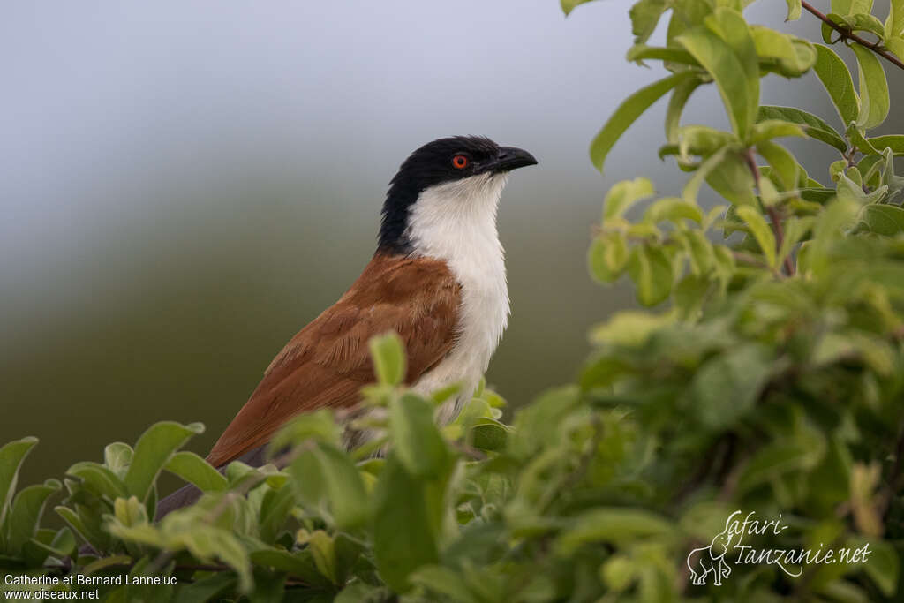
Give me the range from the camera to the bird. (in inches) Round it. Tell me briefly. Its depth is about 29 inches.
